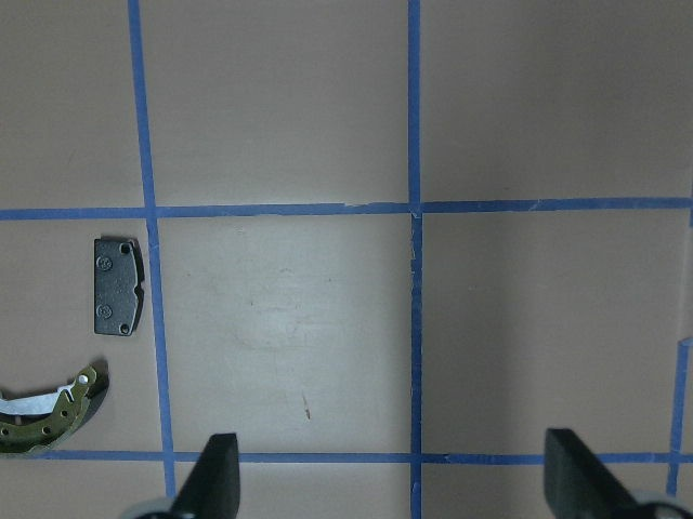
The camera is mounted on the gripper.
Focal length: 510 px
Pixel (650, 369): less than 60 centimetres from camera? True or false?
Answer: True
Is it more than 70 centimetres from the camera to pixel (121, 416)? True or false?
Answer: False
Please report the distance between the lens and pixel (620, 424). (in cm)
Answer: 47 centimetres
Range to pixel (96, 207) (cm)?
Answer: 45 centimetres
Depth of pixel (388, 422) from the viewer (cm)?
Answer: 48 centimetres
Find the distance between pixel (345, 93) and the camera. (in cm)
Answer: 43 centimetres
